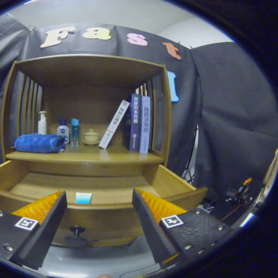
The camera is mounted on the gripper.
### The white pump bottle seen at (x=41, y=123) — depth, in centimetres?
46 centimetres

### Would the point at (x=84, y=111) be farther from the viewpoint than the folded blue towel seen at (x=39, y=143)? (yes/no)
yes

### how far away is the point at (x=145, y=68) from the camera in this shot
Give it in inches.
17 inches

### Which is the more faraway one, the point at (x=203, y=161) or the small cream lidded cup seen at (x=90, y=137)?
the point at (x=203, y=161)

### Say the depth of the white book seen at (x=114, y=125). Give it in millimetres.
528 millimetres

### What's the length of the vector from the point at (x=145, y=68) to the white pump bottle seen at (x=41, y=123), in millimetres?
536 millimetres

